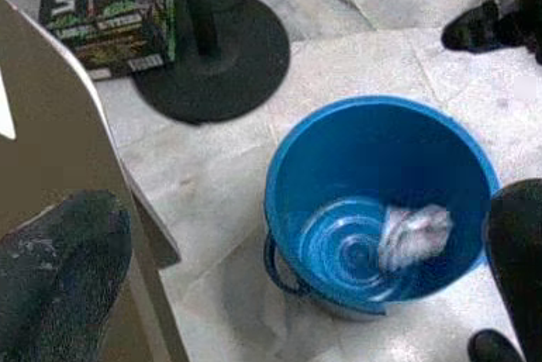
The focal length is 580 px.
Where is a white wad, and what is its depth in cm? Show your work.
Pixel: (416, 231)
Endpoints: (413, 211), (415, 264)
Apparent size = √((415 − 413)² + (264 − 211)²) = 53 px
Real size ≈ 7.3 cm
Depth = focal length × real size ÷ apparent size = 580 × 7.3 ÷ 53 = 79.9 cm
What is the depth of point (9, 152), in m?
0.231
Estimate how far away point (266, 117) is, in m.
0.960
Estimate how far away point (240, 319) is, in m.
0.837
